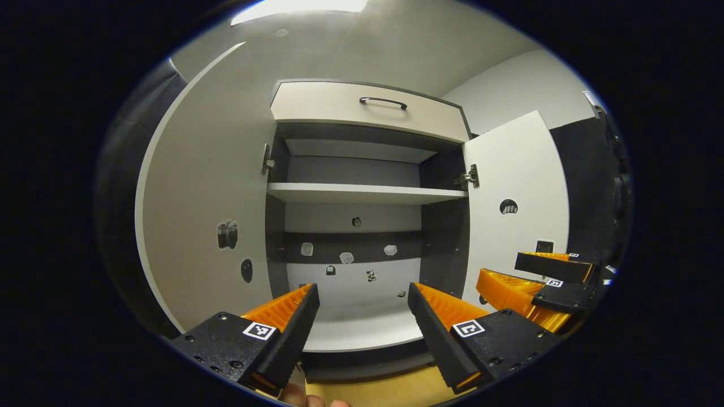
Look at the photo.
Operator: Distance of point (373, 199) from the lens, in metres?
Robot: roughly 0.482 m
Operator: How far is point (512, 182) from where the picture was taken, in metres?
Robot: roughly 0.256 m
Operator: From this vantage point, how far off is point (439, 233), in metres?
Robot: roughly 0.525 m
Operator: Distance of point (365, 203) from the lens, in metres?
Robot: roughly 0.593 m
